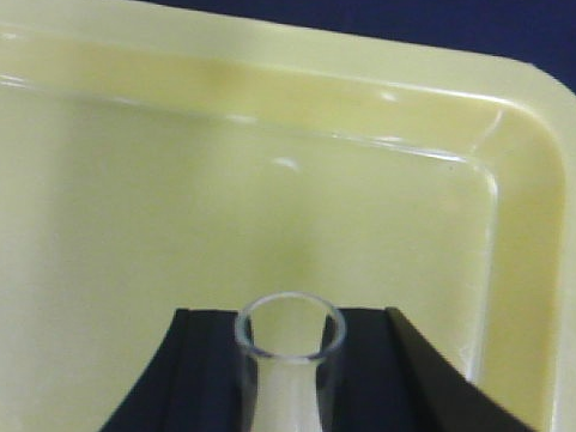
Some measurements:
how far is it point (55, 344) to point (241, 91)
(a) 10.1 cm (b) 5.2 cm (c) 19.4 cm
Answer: a
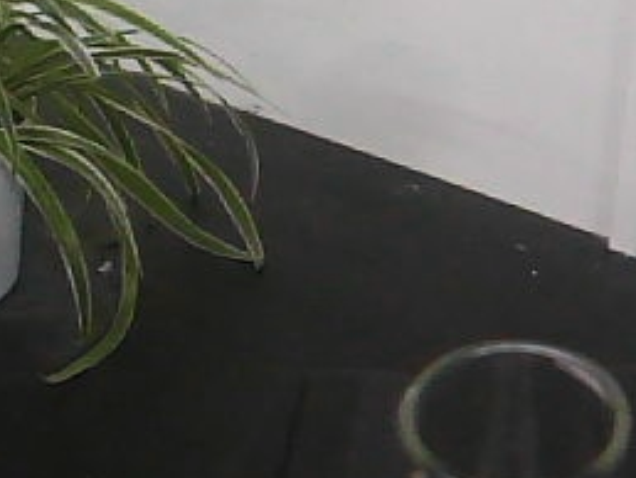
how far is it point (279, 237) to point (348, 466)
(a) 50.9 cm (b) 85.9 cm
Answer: b
